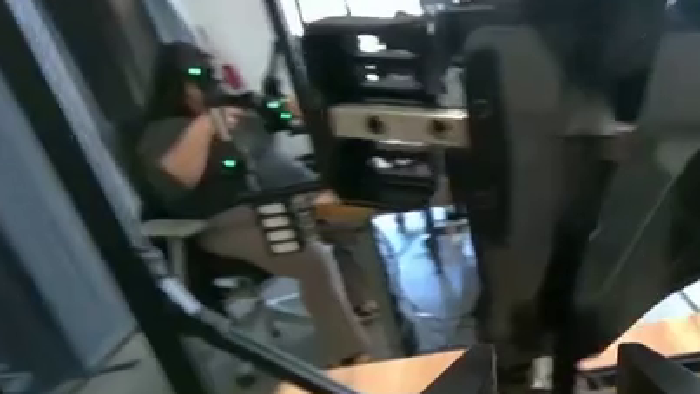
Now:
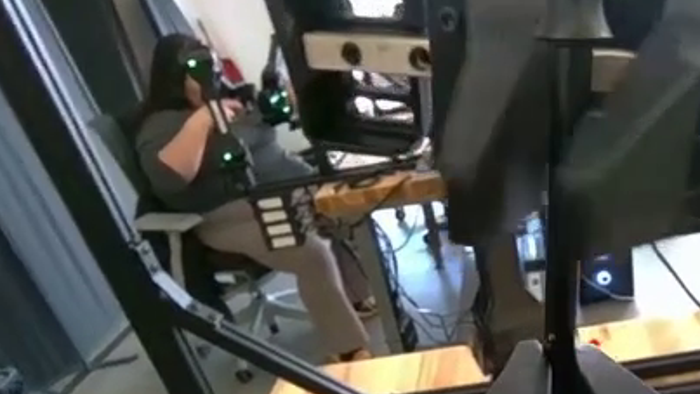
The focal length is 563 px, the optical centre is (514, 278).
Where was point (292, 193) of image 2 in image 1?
[293, 199]
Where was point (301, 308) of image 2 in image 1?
[303, 312]
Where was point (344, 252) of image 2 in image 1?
[346, 257]
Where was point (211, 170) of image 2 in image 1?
[212, 177]
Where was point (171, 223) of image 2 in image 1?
[173, 229]
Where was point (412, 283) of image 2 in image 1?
[412, 288]
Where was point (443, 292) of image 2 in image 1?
[444, 296]
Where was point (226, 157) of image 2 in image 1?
[228, 163]
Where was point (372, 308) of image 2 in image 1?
[373, 312]
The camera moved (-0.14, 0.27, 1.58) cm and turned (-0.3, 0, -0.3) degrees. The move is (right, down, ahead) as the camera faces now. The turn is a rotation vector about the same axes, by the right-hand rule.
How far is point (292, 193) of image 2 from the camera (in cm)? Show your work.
Match in image 1: (293, 199)
Lens distortion: small
Without the rotation = (293, 199) rotated by (0.3, 0, 0.3) degrees = (293, 195)
Parallax in y = 195 - 193 = 2 px, too small to triangulate
Depth by eye: about 173.1 cm
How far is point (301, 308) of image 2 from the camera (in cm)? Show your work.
Match in image 1: (303, 312)
Lens distortion: small
Without the rotation = (303, 312) rotated by (0.3, 0, 0.3) degrees = (303, 308)
Parallax in x = 303 - 301 = 2 px, too small to triangulate
Depth by eye: about 252.3 cm
